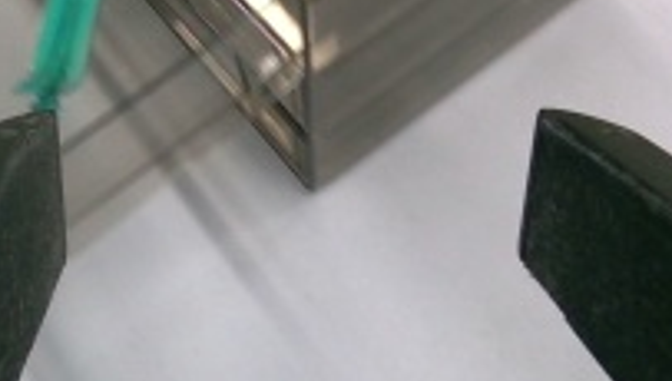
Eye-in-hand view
farther from camera: pixel column 130, row 134 than pixel column 398, row 84? Write 1 for yes and 0 for no.
=> 0
Checking: how far is pixel column 306, row 203 from my camera right now (centimeters)?
=> Approximately 23.5 centimeters
Estimate how far pixel column 398, row 84 lies from pixel column 48, row 160 in the physical scene. [centimeters]
=> Approximately 13.8 centimeters
Figure out whether pixel column 551, row 233 or pixel column 441, row 177 is nearer the camera.
=> Pixel column 551, row 233
How far is pixel column 551, row 233 from pixel column 441, row 177 (centimeters)?
=> Approximately 13.7 centimeters
Pixel column 48, row 160 is it farther from camera than pixel column 481, row 319? Write 1 for yes and 0 for no.
=> 0
How far is it from pixel column 130, row 134 over to pixel column 306, row 203 (centimeters)?
=> Approximately 9.6 centimeters
